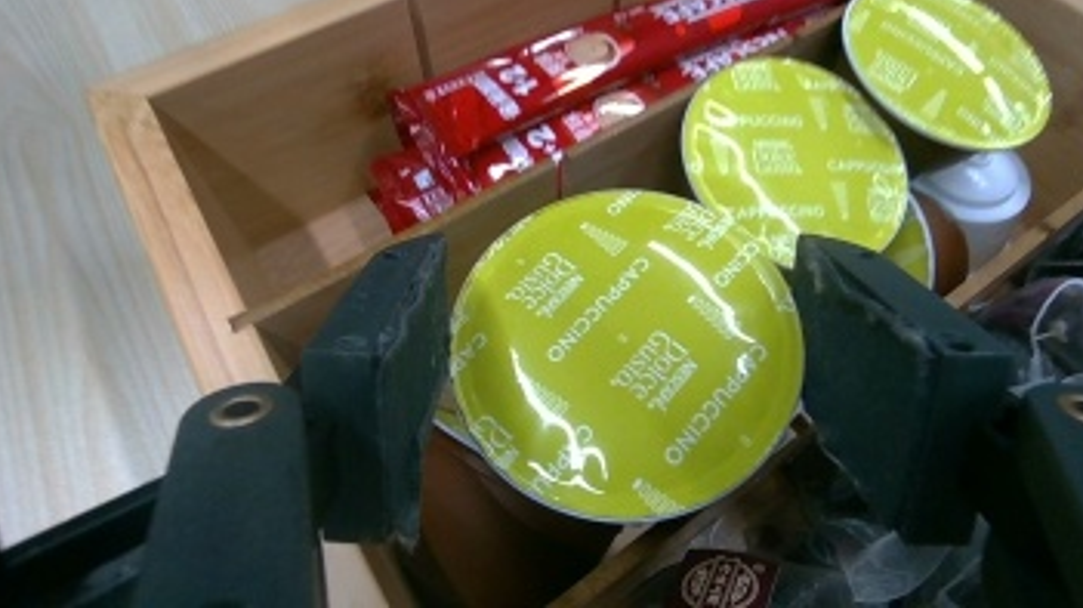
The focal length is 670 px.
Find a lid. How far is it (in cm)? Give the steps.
Pixel: (627, 331)
Opposite edges: (455, 356), (800, 356)
Size in the image = 800 - 455 = 345 px
Physical size ~ 4.6 cm
Depth = focal length * physical size / size in the image = 670 * 4.6 / 345 = 8.9 cm
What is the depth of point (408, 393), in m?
0.077
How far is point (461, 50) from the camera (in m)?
0.196
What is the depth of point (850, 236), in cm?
14.2
